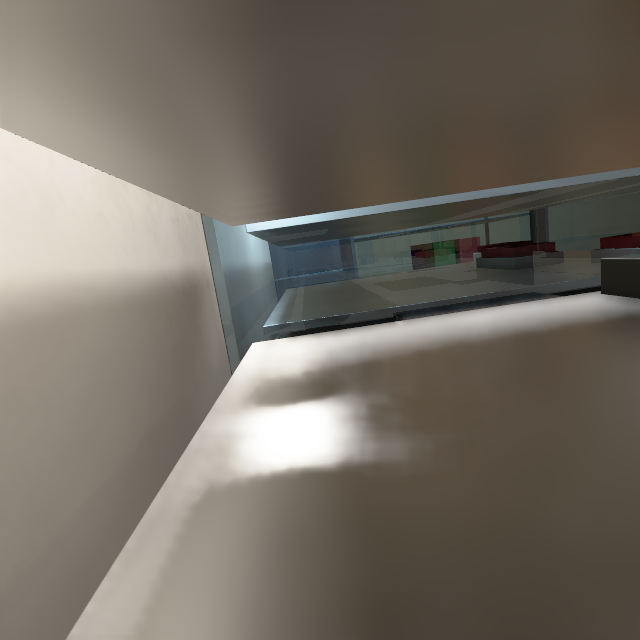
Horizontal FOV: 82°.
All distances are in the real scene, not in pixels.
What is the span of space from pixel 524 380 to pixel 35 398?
16.07 inches

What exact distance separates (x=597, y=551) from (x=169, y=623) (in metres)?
0.194

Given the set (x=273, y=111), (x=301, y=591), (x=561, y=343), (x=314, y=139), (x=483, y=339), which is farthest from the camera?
(x=483, y=339)

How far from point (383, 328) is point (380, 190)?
26.2cm

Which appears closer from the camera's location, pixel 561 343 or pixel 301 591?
pixel 301 591

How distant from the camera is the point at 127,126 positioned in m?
0.187

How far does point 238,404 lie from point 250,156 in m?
0.260

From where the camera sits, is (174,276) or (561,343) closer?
(561,343)

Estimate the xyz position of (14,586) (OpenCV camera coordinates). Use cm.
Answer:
(-17.5, 15.2, 21.1)

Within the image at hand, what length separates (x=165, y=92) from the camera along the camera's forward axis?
158mm

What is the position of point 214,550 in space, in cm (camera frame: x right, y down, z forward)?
(-5.7, 12.6, 20.1)

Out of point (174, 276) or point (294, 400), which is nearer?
point (294, 400)

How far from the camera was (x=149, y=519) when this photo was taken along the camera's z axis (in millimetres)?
235

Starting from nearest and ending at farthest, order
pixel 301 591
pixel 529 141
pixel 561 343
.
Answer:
pixel 301 591
pixel 529 141
pixel 561 343

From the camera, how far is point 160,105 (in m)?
0.169

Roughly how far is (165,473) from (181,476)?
162mm

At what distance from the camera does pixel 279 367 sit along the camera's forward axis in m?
0.533

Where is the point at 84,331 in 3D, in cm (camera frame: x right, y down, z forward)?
(-19.7, 1.0, 30.9)

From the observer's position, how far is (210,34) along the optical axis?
124 mm

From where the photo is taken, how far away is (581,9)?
142 mm

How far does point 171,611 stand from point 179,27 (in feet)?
0.764

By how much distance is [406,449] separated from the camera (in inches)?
10.72

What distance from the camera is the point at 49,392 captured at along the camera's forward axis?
260 millimetres
